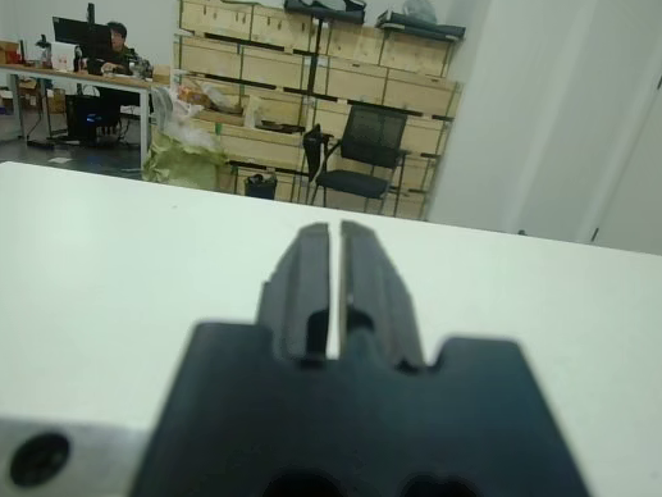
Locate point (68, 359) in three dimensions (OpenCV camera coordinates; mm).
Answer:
(-183, 77, 260)

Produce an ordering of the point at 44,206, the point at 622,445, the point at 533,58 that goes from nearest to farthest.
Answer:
the point at 622,445 < the point at 44,206 < the point at 533,58

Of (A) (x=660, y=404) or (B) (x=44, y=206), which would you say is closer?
(A) (x=660, y=404)

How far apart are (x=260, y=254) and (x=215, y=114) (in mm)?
2444

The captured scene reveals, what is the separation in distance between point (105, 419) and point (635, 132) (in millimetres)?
3385

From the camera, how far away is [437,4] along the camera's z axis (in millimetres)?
3043

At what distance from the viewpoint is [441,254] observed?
0.518 m

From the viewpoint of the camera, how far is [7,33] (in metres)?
3.906

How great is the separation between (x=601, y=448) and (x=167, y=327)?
327mm

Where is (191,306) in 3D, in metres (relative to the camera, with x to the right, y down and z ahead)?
(-0.123, 0.052, 0.332)

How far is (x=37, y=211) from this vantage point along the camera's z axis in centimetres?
45.7

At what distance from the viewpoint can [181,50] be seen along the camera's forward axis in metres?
2.660

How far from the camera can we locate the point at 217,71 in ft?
8.942

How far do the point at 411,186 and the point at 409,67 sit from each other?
34.58 inches

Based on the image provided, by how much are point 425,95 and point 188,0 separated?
5.605 ft

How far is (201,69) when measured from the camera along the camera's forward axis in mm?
2715

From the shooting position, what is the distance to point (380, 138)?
246.4 cm

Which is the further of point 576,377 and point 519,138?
point 519,138

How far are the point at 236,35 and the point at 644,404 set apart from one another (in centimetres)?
295.7

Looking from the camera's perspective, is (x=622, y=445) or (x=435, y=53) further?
(x=435, y=53)

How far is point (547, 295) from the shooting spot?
450mm

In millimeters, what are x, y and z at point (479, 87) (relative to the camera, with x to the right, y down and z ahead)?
(995, -1076, 2567)

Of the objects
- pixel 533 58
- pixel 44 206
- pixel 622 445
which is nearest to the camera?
pixel 622 445
